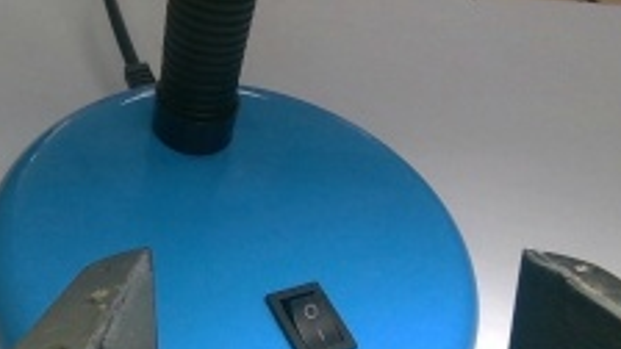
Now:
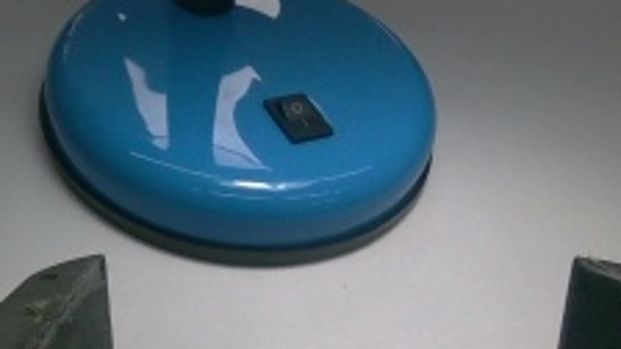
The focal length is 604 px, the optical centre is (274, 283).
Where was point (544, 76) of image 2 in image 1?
[585, 223]
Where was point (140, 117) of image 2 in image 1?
hidden
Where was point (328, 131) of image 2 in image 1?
[350, 346]
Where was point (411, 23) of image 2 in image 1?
[435, 146]
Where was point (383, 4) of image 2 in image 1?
[404, 119]
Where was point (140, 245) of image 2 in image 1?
out of view
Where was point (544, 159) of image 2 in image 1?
hidden
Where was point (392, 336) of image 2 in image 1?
out of view
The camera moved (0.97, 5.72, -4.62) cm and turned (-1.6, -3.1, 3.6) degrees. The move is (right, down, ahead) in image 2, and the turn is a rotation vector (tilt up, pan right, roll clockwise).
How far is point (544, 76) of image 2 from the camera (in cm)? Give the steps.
Same point in image 1: (585, 223)
Lens distortion: small
Without the rotation = (585, 223) rotated by (1.6, 3.1, -3.6) degrees = (624, 183)
Disparity in y = 183 − 76 = 107 px
Pixels from centre = 183 − 283 = -100 px
Depth = (focal length × move down − pixels from centre × move ahead) ÷ disparity = (604 × 5.72 − (-100) × (-4.62)) ÷ 107 = (3454.88 − 462) ÷ 107 = 2992.88 ÷ 107 = 28.0 cm
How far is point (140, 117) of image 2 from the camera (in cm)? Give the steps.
Same point in image 1: hidden, so can't triangulate
Depth by eye ≈ 18.3 cm
